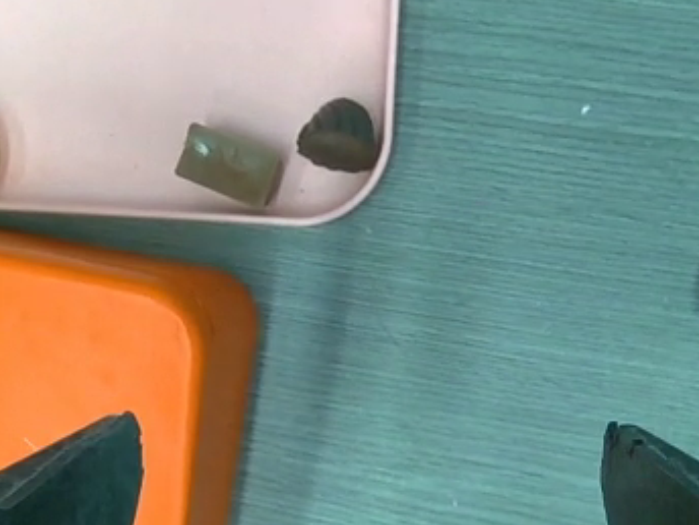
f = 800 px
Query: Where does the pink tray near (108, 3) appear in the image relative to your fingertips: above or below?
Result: above
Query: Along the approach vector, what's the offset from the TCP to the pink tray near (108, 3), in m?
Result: 0.215
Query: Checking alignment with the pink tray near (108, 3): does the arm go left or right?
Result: left
